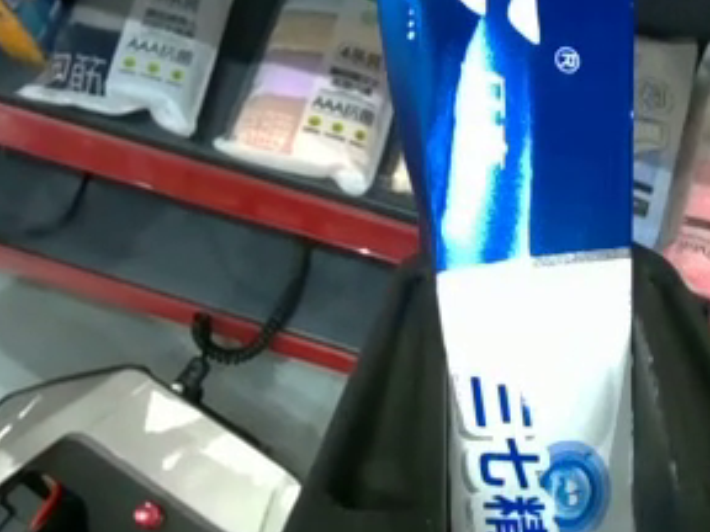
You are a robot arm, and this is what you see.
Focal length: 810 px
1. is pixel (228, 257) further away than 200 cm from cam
No.
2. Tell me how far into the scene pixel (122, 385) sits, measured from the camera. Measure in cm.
93.5
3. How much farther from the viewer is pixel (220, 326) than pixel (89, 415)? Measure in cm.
15.5
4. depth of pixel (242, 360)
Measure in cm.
105.6
